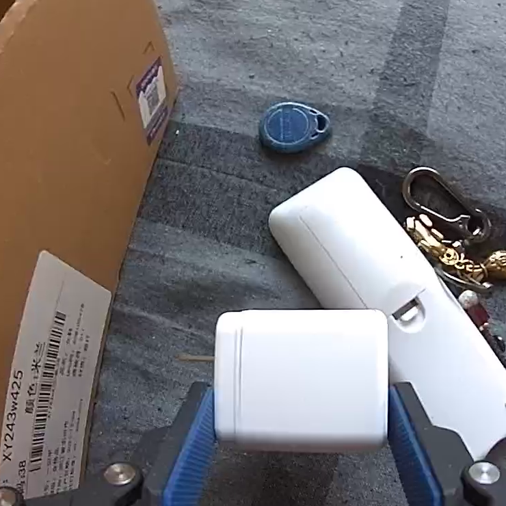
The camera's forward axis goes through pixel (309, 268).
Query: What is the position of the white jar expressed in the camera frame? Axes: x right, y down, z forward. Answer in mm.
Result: (-1, 25, 112)
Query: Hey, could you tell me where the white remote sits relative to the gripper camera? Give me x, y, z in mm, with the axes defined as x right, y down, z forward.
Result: (29, -1, 160)
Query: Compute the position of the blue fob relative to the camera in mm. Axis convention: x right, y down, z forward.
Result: (-3, -73, 186)
